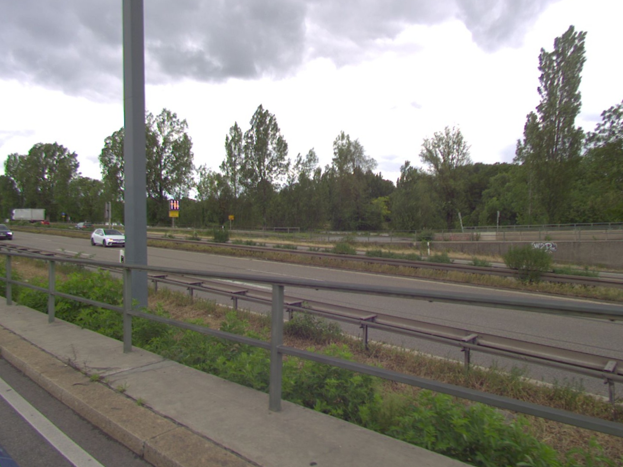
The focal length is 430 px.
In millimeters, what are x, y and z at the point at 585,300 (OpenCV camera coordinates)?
(9931, 2360, 15371)

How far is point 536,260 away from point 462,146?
34210 millimetres

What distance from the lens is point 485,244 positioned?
32.9m

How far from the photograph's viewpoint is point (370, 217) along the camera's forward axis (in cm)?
5730

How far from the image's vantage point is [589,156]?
36.3 m

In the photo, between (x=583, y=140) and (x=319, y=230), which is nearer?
(x=583, y=140)

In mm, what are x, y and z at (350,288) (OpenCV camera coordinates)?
(1594, 2170, 17593)

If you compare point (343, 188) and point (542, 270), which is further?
point (343, 188)

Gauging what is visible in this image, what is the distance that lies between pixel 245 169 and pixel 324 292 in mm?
54189

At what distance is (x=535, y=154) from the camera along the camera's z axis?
4196 cm

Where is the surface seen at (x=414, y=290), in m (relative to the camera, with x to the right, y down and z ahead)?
(4.15, 2.24, 17.39)

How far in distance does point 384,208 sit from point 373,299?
47.5m

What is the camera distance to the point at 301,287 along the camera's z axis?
17.4 metres

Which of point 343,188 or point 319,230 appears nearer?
point 343,188

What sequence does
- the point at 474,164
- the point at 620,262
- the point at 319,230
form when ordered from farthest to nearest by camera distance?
the point at 319,230 → the point at 474,164 → the point at 620,262

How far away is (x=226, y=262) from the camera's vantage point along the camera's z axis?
27.7 m

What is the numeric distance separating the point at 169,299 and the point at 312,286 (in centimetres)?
651

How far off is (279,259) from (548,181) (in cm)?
3016

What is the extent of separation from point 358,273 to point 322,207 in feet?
161

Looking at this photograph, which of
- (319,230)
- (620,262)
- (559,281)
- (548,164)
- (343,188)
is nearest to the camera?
(559,281)

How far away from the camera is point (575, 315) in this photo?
1293 cm

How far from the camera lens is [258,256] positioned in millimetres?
28366

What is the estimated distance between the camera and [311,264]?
81.8 ft
